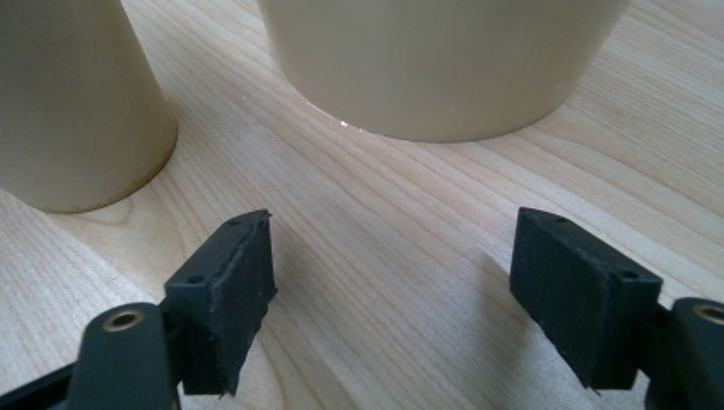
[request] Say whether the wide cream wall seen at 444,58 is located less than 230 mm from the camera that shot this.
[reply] Yes
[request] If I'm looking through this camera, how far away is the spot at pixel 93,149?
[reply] Roughly 102 mm.
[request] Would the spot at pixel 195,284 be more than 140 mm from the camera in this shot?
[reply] No
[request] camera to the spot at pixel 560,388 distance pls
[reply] About 92 mm from the camera.
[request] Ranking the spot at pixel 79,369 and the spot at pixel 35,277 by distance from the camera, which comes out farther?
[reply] The spot at pixel 35,277, I'd say.
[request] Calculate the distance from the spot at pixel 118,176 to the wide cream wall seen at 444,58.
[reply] It comes to 103 mm.
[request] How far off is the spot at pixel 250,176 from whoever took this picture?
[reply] I'd estimate 124 mm.
